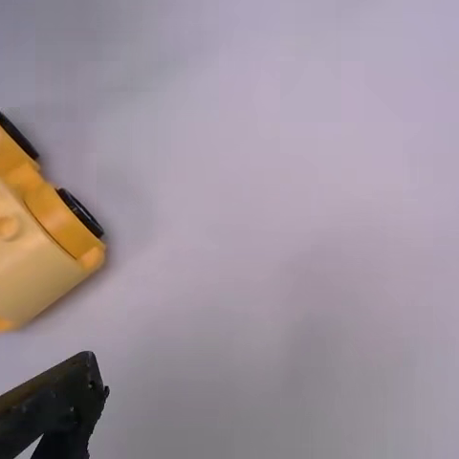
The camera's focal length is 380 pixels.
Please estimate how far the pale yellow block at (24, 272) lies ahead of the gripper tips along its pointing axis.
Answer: Around 46 millimetres.
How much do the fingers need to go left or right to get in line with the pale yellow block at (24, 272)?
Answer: Left 96 millimetres.
